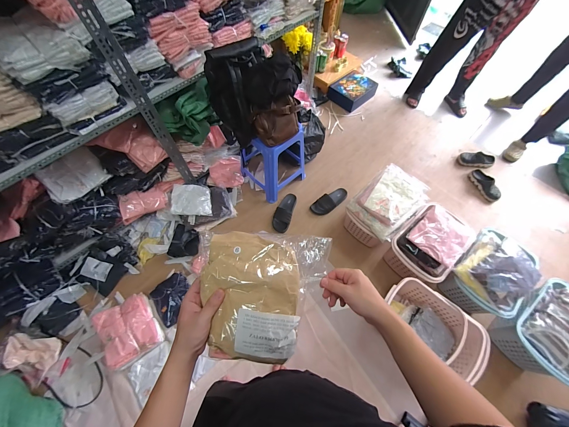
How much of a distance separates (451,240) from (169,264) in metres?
1.520

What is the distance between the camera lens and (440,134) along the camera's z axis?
6.411 ft

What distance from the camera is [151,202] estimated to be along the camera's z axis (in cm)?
145.2

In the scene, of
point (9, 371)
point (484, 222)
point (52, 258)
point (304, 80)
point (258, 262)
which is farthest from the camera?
point (304, 80)

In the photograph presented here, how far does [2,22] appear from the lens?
86.2 cm

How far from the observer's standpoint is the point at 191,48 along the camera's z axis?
114.0 cm

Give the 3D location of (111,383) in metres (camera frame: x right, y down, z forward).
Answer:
(-0.796, 0.782, 1.134)

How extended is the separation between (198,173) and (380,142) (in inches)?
54.25

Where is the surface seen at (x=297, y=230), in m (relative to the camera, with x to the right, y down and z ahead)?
(0.084, 0.108, 1.558)

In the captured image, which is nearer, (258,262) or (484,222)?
(258,262)

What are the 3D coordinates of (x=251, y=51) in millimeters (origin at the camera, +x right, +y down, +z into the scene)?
(-158, -790, 1196)

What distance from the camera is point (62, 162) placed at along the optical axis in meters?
1.239

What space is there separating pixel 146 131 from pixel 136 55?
0.408 m

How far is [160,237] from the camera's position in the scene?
1515mm

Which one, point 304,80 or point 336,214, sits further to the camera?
point 304,80

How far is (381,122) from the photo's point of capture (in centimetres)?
202.3

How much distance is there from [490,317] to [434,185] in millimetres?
868

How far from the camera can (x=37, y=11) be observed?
78.8cm

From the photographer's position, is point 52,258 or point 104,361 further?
point 52,258

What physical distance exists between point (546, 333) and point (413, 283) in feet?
1.890

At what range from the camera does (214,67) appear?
1132 mm

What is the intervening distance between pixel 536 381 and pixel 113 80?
8.146 feet

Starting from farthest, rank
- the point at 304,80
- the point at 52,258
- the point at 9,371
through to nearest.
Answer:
the point at 304,80
the point at 52,258
the point at 9,371
